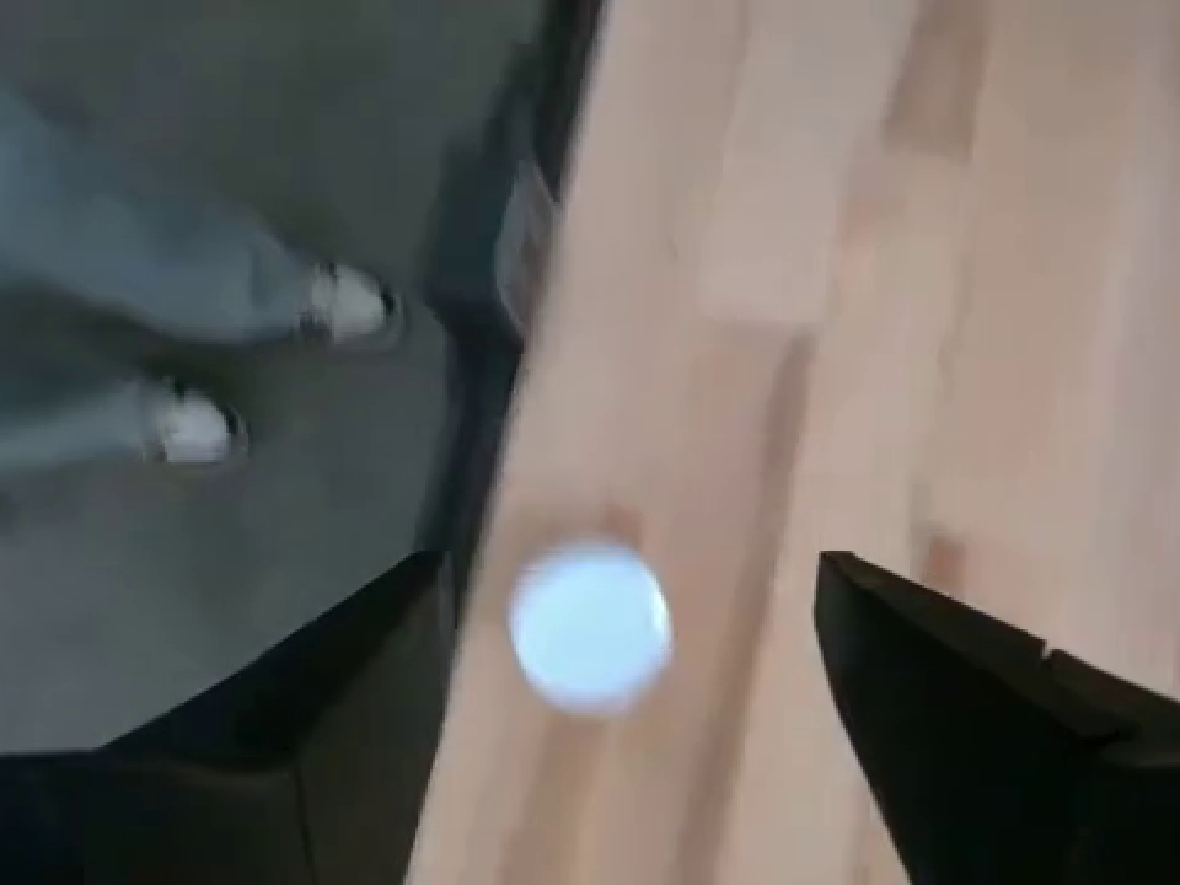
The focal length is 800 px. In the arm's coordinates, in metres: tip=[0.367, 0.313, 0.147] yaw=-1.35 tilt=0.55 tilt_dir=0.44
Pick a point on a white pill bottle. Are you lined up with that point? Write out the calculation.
White pill bottle: pixel (593, 625)
Spot straight below the gripper: (663, 584)
Gap right in the image ≈ -0.017 m
Gap up in the image ≈ -0.010 m
Image right, in the arm's axes = (cos(yaw), sin(yaw)) = (cos(-1.35), sin(-1.35)) = (0.219, -0.976)
Image up, in the arm's axes = (-sin(yaw), cos(yaw)) = (0.976, 0.219)
Move = gap right × image right + gap up × image up = -0.017 × (0.219, -0.976) + (-0.010) × (0.976, 0.219) = (-0.013, 0.014) m
New position = tip + move = (0.367, 0.313) + (-0.013, 0.014) = (0.354, 0.327) m
Distance to move = √((-0.013)² + 0.014²) = 0.019 m
Lined up (within 0.02 m)? 0.019 < 0.02, so yes
